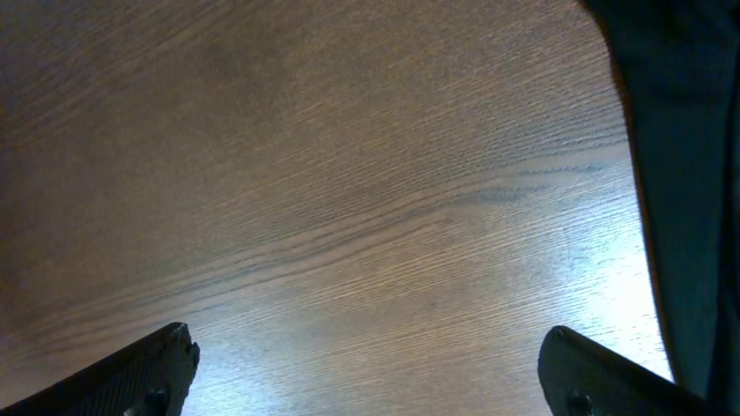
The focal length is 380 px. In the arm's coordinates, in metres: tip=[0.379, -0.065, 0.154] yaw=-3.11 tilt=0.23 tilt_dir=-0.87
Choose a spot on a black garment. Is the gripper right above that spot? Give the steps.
Black garment: pixel (674, 38)
Going straight down, the gripper lands at: (403, 199)
Offset right in the picture ≈ 0.141 m
Offset up in the picture ≈ 0.095 m
Picture right, in the arm's axes = (cos(yaw), sin(yaw)) = (cos(-3.11), sin(-3.11)) = (-1.000, -0.032)
Picture up, in the arm's axes = (-sin(yaw), cos(yaw)) = (0.032, -1.000)
Move = offset right × picture right + offset up × picture up = 0.141 × (-1.000, -0.032) + 0.095 × (0.032, -1.000) = (-0.138, -0.100) m
Target = tip + move = (0.379, -0.065) + (-0.138, -0.100) = (0.241, -0.165) m
Distance to move = √((-0.138)² + (-0.100)²) = 0.170 m
Lined up (within 0.02 m)? 0.170 ≥ 0.02, so no
